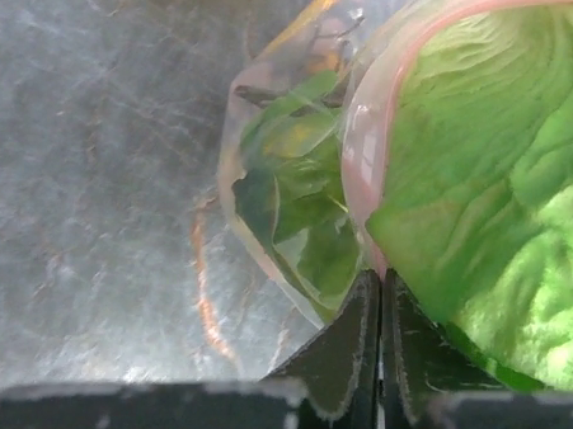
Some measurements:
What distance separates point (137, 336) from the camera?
About 26.2 centimetres.
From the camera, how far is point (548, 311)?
About 9.3 centimetres.
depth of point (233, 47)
About 30.8 centimetres.
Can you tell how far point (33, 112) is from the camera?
About 24.2 centimetres.
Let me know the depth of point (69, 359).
About 24.3 centimetres.
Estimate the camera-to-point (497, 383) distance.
About 7.5 centimetres.
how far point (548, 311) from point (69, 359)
About 20.5 centimetres.
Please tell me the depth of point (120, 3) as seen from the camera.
About 26.9 centimetres.
